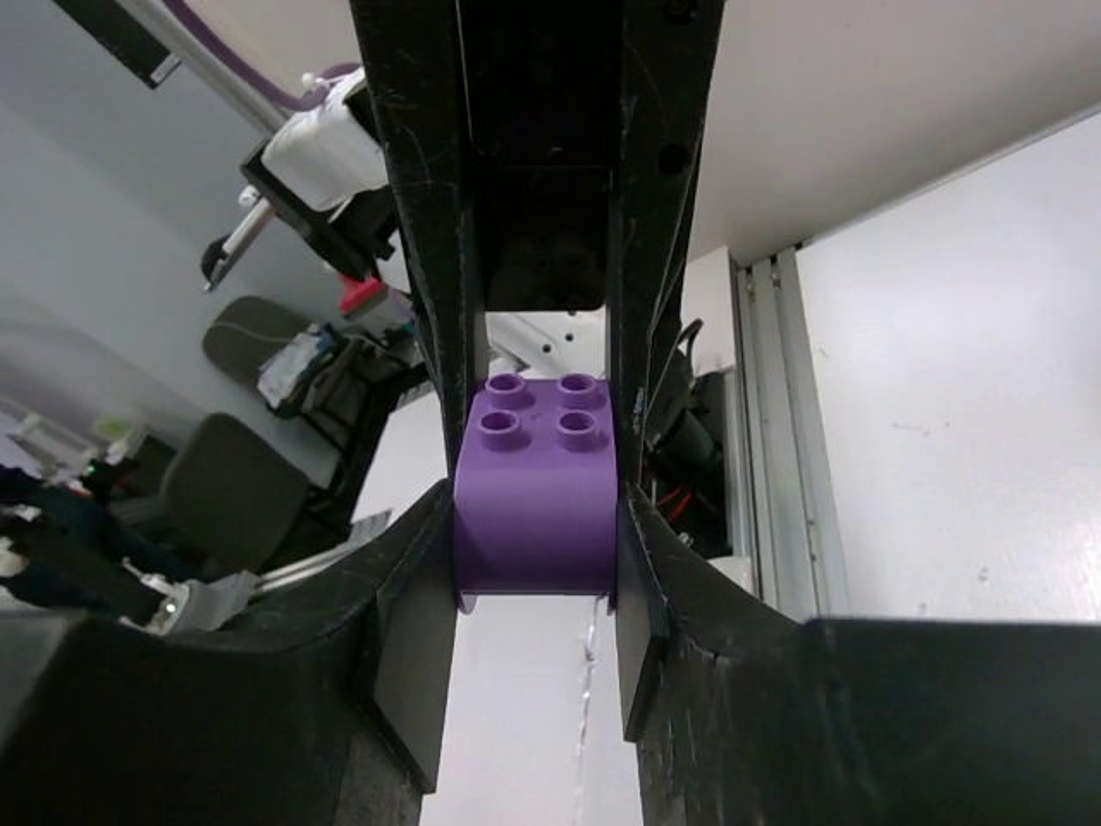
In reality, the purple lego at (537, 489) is 31 mm wide.
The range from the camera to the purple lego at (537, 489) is 130 mm.
